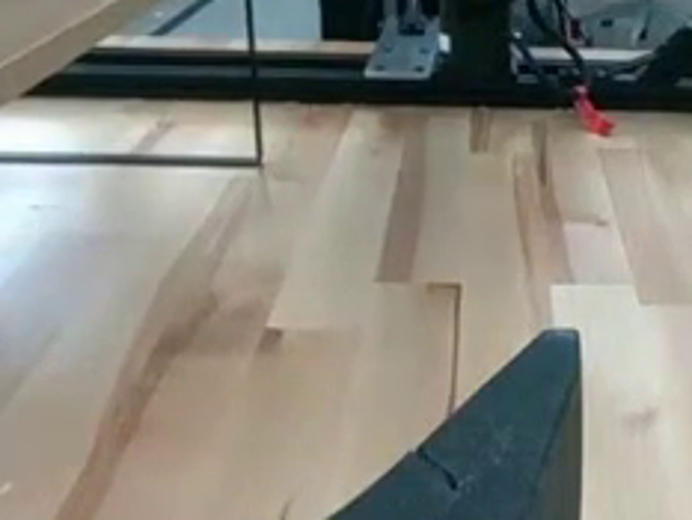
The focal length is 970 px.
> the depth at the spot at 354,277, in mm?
Its depth is about 501 mm.
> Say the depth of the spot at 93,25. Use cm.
About 38.6 cm.
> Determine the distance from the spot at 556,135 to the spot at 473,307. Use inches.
Close to 10.0 in.
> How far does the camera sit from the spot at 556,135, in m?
Approximately 0.675 m.
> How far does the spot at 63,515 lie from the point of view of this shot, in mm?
The spot at 63,515 sits about 361 mm away.
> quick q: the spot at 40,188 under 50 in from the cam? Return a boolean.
true
